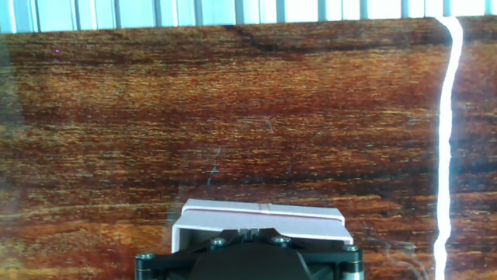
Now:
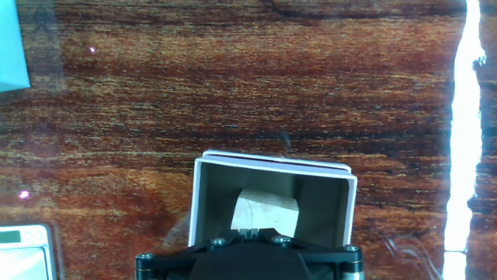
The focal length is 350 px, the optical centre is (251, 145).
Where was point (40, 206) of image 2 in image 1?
[5, 267]
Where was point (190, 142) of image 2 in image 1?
[168, 191]
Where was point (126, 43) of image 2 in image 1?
[90, 85]
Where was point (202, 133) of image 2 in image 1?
[180, 181]
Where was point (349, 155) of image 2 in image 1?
[341, 197]
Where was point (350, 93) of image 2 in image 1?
[340, 132]
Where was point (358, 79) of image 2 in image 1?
[347, 117]
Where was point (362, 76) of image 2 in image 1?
[351, 113]
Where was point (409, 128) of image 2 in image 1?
[404, 167]
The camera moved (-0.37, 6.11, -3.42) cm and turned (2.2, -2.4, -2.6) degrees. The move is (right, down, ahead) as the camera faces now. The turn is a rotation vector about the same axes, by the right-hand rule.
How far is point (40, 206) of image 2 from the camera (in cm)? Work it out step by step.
Same point in image 1: (5, 267)
Lens distortion: small
Corrected for the turn = (5, 267) rotated by (-2.2, 2.4, 2.6) degrees = (18, 268)
Shift in y = 268 - 206 = 62 px
Pixels from centre = 268 - 145 = 123 px
Depth = (focal length * move down - pixels from centre * move ahead) / shift = (350 * 6.11 - 123 * (-3.42)) / 62 = (2138.5 - (-420.66)) / 62 = 2559.16 / 62 = 41.3 cm
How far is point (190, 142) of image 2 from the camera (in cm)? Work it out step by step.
Same point in image 1: (168, 191)
Lens distortion: small
Corrected for the turn = (168, 191) rotated by (-2.2, 2.4, 2.6) degrees = (181, 201)
Shift in y = 201 - 142 = 59 px
Pixels from centre = 201 - 145 = 56 px
Depth = (focal length * move down - pixels from centre * move ahead) / shift = (350 * 6.11 - 56 * (-3.42)) / 59 = (2138.5 - (-191.52)) / 59 = 2330.02 / 59 = 39.5 cm
